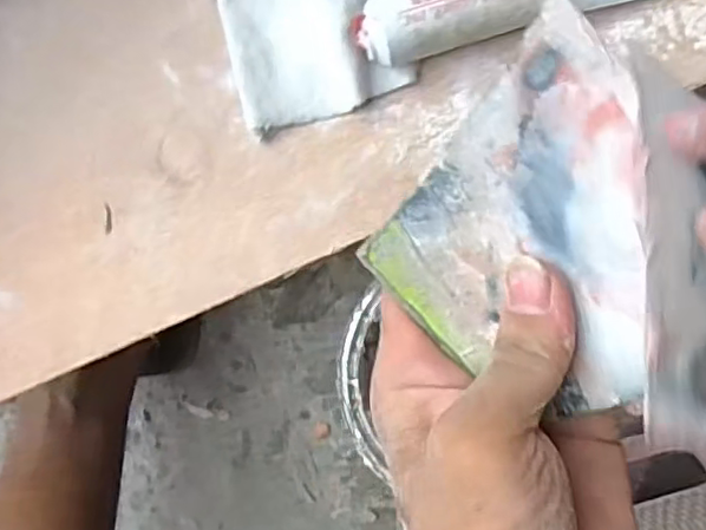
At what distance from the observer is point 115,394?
53.5 centimetres

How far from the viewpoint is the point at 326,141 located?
1.252ft

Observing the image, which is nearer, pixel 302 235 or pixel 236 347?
pixel 302 235

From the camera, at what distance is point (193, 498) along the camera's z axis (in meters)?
0.65

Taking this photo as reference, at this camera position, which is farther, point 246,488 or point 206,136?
point 246,488

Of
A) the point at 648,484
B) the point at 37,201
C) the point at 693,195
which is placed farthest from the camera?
the point at 648,484

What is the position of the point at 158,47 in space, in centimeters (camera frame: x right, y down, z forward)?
(-10.6, -12.0, 39.3)

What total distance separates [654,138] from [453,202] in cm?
6.5

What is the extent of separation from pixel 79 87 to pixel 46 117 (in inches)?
0.95

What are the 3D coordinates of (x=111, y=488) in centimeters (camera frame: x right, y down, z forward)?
(-16.6, 15.4, 52.1)

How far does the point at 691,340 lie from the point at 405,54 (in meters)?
0.23

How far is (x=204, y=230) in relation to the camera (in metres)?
0.39

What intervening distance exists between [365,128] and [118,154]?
135mm

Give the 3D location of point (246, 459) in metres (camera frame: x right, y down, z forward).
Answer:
(-0.092, 0.171, 0.650)

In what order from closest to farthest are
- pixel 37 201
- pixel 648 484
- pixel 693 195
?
pixel 693 195 → pixel 37 201 → pixel 648 484

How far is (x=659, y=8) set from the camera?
0.36 meters

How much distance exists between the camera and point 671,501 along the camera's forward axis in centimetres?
47.0

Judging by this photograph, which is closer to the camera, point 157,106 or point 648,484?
point 157,106

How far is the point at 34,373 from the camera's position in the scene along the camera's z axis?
400mm

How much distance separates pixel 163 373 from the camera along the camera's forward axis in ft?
2.16

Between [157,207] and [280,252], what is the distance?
7.1 centimetres

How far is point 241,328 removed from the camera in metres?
0.66

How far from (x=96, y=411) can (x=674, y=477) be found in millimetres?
473
